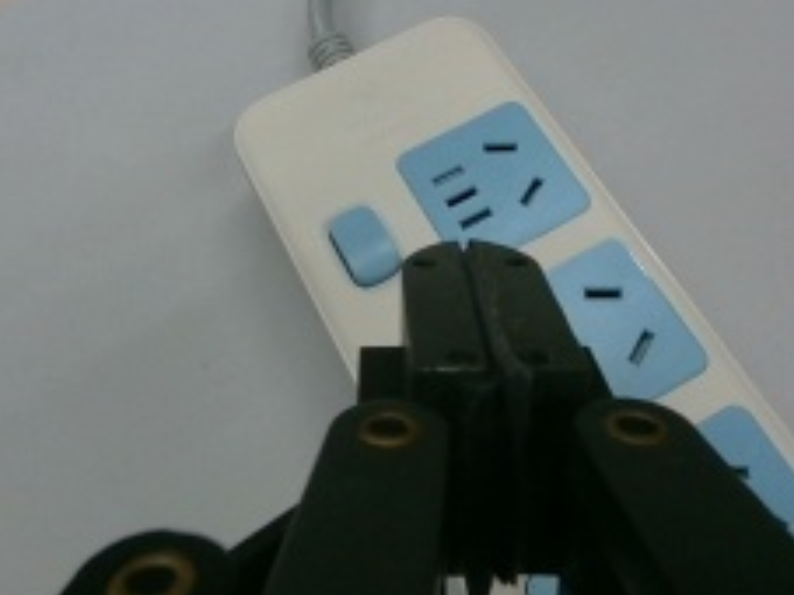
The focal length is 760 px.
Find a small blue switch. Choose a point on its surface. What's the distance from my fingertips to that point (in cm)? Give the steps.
Where the fingertips would meet: pixel (466, 303), depth ≈ 11.4 cm
Small blue switch: pixel (362, 243), depth ≈ 17.0 cm
Forward = object depth - fingertip depth = 17.0 - 11.4 = 5.6 cm
Right of the fingertips ≈ -1.9 cm
Down from the fingertips ≈ -1.0 cm
Distance = √(forward² + right² + down²) = √(5.6² + (-1.9)² + (-1.0)²) = 6.0 cm
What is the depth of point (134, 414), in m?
0.19
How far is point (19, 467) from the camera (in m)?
0.19
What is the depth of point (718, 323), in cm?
18.9
